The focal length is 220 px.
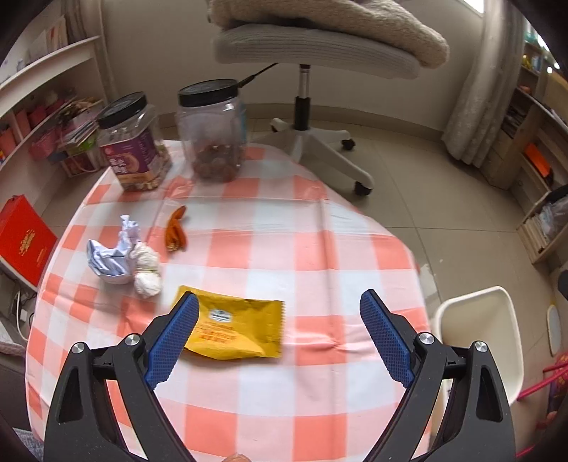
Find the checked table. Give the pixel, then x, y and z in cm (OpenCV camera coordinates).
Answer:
(320,227), at (5.5, -1.0, 29.4)

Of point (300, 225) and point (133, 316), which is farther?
point (300, 225)

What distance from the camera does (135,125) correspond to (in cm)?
24.8

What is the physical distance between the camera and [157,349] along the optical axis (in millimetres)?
65

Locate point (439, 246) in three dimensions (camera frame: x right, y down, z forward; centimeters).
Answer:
(54.8, 3.8, 60.4)

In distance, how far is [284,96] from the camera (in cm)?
100.0

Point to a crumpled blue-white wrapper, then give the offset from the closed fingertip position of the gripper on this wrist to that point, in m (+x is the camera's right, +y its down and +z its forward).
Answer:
(110, 254), offset (-0.192, -0.013, 0.063)

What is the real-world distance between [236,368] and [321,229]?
20.2 cm

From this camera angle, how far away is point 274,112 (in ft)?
3.502

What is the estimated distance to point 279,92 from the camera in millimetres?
986

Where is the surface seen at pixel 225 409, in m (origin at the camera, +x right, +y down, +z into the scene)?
(-0.054, 0.173, 0.162)

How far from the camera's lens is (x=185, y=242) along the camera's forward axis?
274 millimetres

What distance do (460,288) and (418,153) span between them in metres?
0.770

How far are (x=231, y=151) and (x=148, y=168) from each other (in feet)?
0.486

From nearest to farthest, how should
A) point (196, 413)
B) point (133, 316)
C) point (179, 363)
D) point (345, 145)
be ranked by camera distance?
point (196, 413), point (179, 363), point (133, 316), point (345, 145)

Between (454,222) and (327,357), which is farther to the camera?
(454,222)

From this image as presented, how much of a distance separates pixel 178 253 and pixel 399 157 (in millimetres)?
1043

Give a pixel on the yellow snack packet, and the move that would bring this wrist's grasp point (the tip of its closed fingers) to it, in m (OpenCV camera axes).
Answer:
(238, 329), offset (-0.042, 0.062, 0.079)

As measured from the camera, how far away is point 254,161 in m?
0.390

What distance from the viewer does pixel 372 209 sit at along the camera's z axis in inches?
26.99
